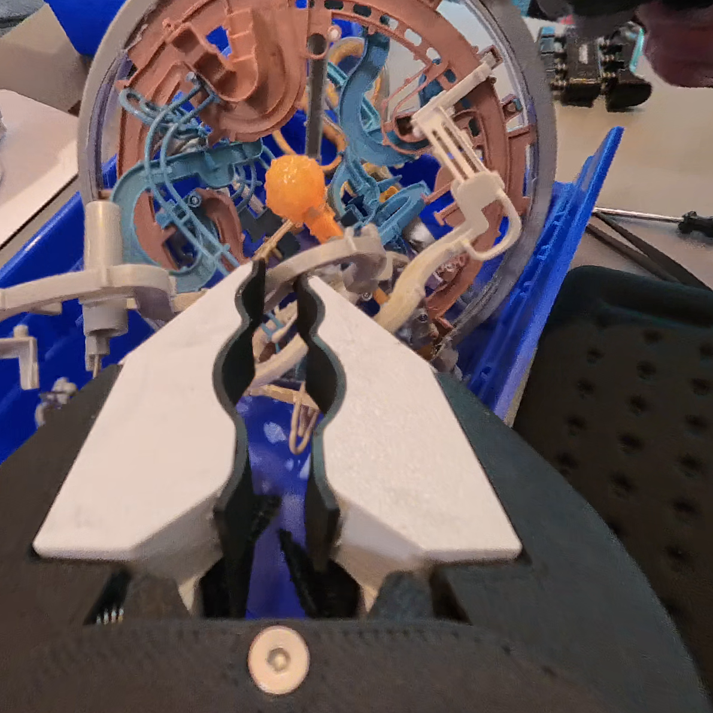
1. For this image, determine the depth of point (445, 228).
25.4 centimeters
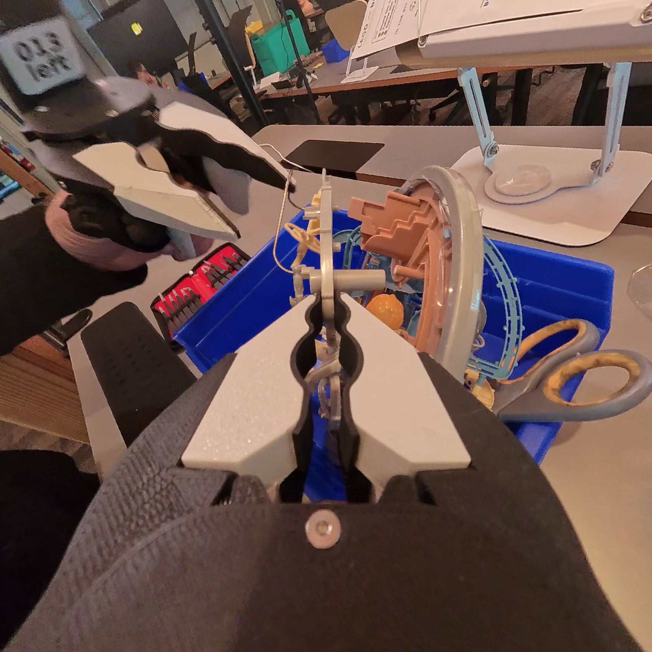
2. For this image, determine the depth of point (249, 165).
16.8 centimeters
